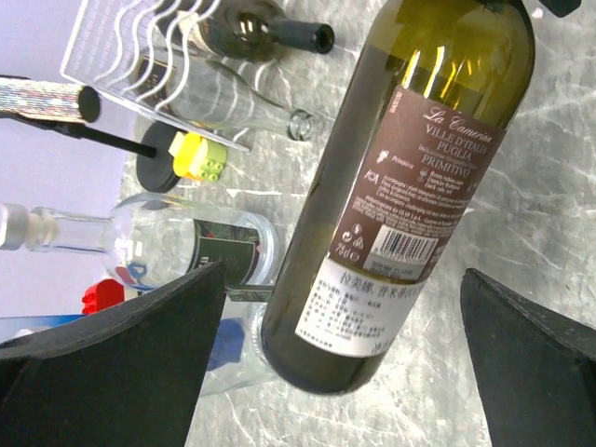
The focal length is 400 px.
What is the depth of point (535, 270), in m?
0.312
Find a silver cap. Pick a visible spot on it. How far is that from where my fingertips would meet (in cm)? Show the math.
Where the fingertips would meet: pixel (342, 273), depth ≈ 14.9 cm
Silver cap: pixel (10, 237), depth ≈ 27.4 cm
Ahead = object depth - fingertip depth = 27.4 - 14.9 = 12.5 cm
Right of the fingertips ≈ -23.5 cm
Down from the fingertips ≈ -0.9 cm
Total distance = √(ahead² + right² + down²) = √(12.5² + (-23.5)² + (-0.9)²) = 26.6 cm
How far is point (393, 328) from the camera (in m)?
0.198
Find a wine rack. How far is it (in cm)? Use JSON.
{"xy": [101, 47], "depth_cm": 61.4}
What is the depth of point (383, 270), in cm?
18.0
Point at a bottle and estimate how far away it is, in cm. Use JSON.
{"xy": [443, 70], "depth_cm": 15.5}
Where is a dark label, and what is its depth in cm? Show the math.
Pixel: (433, 149)
Edge pixels: (377, 274), (451, 108)
Apparent size = √((451 - 377)² + (274 - 108)²) = 182 px
Actual size ≈ 7.6 cm
Distance = focal length · actual size / apparent size = 400 · 7.6 / 182 = 16.7 cm
